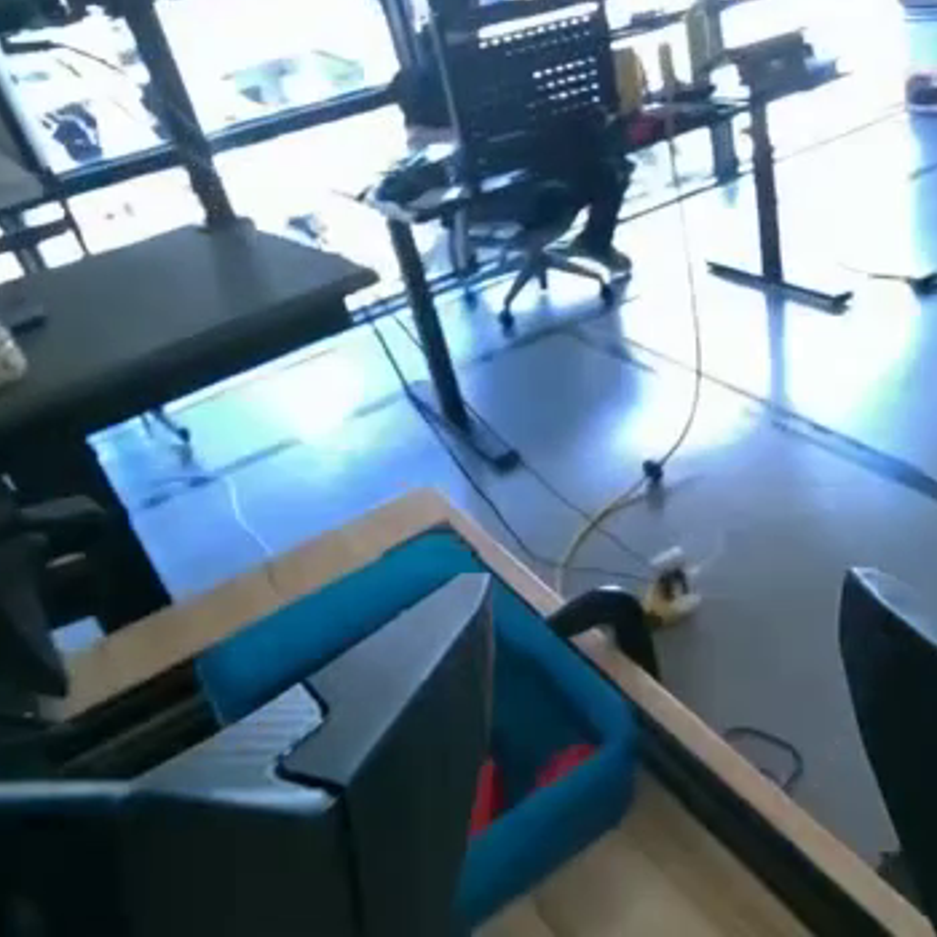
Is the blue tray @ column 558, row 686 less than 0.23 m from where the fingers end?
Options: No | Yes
No
